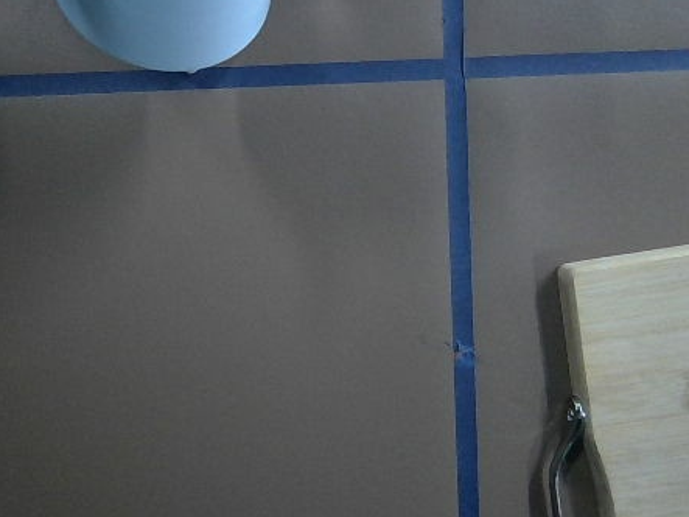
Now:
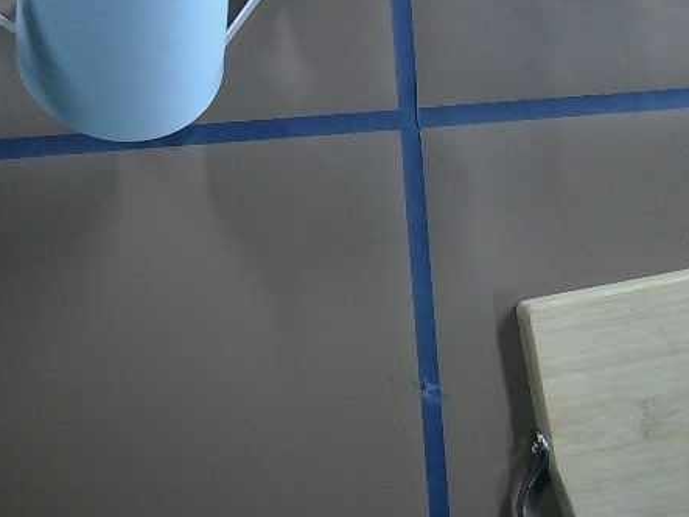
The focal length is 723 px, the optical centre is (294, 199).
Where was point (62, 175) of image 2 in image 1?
[87, 114]
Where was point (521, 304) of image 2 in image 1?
[564, 267]
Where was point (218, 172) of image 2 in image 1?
[251, 117]
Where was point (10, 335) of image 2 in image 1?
[28, 281]
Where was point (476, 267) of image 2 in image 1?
[518, 226]
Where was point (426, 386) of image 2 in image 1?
[460, 349]
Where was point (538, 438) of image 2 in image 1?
[575, 406]
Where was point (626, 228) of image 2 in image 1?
[676, 191]
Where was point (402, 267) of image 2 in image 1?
[440, 224]
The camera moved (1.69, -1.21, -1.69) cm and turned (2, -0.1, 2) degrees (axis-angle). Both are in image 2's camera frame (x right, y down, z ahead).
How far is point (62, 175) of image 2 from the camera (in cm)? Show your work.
Match in image 1: (87, 114)
Lens distortion: small
Without the rotation = (87, 114) rotated by (-2, 0.1, -2) degrees = (87, 147)
Parallax in y = 147 − 175 = -28 px
Pixels from centre = 147 − 199 = -52 px
Depth = (focal length × move down − pixels from centre × move ahead) ÷ parallax = (723 × (-1.21) − (-52) × (-1.69)) ÷ (-28) = (-874.83 − 87.88) ÷ (-28) = -962.71 ÷ (-28) = 34.4 cm
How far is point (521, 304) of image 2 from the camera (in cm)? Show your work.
Match in image 1: (564, 267)
Lens distortion: small
Without the rotation = (564, 267) rotated by (-2, 0.1, -2) degrees = (569, 283)
Parallax in x = 569 − 521 = 48 px
Pixels from centre = 569 − 294 = 275 px
Depth = (focal length × move right − pixels from centre × move ahead) ÷ parallax = (723 × 1.69 − 275 × (-1.69)) ÷ 48 = (1221.87 − (-464.75)) ÷ 48 = 1686.62 ÷ 48 = 35.1 cm
